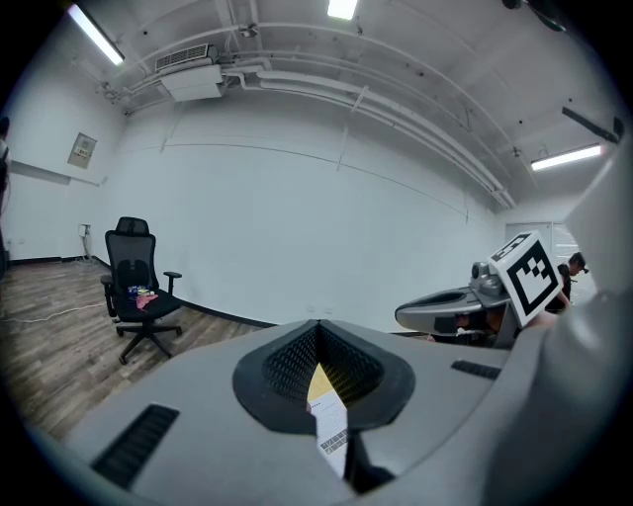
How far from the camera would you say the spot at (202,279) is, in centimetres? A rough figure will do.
155
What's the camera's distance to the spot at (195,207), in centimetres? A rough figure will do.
149
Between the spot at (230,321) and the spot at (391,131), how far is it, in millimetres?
3508
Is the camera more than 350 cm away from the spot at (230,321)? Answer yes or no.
no
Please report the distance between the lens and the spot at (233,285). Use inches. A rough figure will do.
63
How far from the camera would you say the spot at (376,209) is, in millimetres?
1785
